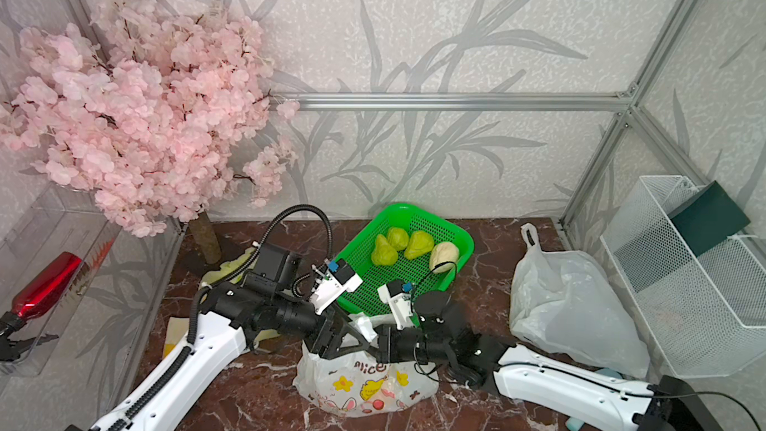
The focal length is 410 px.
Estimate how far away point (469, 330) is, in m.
0.641
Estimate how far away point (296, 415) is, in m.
0.871
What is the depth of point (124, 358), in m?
1.001
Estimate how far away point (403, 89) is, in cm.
96.9
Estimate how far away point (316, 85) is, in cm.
95.4
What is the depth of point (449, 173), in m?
1.153
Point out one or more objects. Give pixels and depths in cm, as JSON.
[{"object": "pink cherry blossom tree", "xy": [157, 116], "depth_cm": 73.2}, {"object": "green pear with stem", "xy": [383, 254], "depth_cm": 107.1}]
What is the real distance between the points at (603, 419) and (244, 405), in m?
0.681
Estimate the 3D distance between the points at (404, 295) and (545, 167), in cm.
68.5
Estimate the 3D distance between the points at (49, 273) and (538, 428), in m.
0.953
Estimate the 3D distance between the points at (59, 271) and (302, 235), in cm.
63.9
